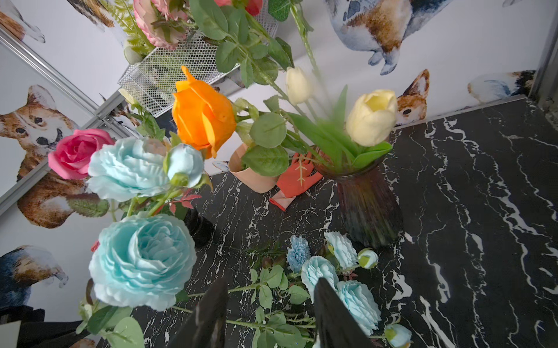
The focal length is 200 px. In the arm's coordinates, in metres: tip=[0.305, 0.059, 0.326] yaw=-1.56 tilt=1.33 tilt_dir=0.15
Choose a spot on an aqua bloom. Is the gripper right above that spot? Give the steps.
Aqua bloom: pixel (299, 255)
Spot straight below the gripper: below the picture
Offset right in the picture ≈ -0.090 m
Offset up in the picture ≈ 0.153 m
Picture right, in the arm's axes = (cos(yaw), sin(yaw)) = (cos(-1.56), sin(-1.56)) = (0.011, -1.000)
Picture up, in the arm's axes = (-sin(yaw), cos(yaw)) = (1.000, 0.011)
Move = offset right · picture right + offset up · picture up = -0.090 · (0.011, -1.000) + 0.153 · (1.000, 0.011) = (0.152, 0.092) m
Target = tip + move = (0.305, 0.059) + (0.152, 0.092) = (0.457, 0.151) m
Distance to move = √(0.152² + 0.092²) = 0.178 m
Lined up (within 0.02 m)? 0.178 ≥ 0.02, so no
